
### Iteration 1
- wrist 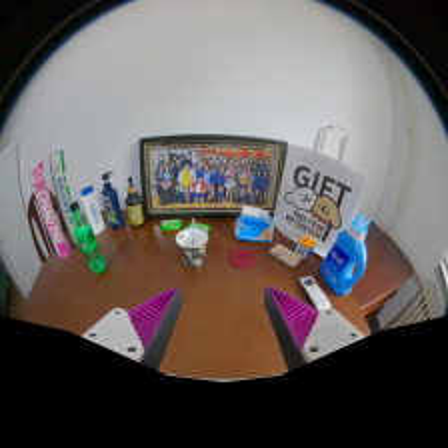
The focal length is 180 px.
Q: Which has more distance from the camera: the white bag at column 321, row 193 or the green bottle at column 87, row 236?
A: the white bag
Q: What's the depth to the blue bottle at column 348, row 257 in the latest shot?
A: 15.5 inches

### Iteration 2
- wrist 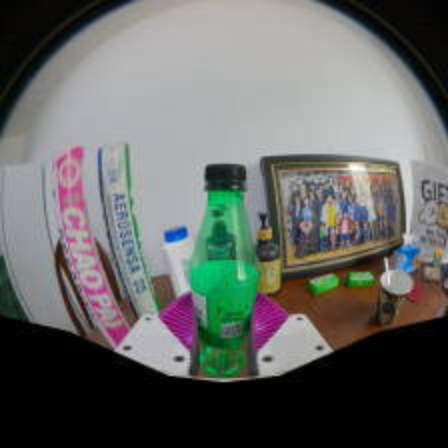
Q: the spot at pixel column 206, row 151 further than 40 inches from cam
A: no
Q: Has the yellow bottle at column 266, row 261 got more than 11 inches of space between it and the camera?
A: yes
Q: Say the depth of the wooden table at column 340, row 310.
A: 11.2 inches
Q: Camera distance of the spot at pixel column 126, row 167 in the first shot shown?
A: 26.8 inches
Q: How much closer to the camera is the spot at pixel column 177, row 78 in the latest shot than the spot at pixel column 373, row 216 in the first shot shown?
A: 21.1 inches
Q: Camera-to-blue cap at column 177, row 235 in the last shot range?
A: 14.2 inches
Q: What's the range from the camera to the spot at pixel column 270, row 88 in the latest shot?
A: 17.6 inches
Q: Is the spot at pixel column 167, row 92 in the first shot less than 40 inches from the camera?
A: yes
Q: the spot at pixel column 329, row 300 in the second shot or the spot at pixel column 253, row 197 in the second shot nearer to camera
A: the spot at pixel column 329, row 300 in the second shot
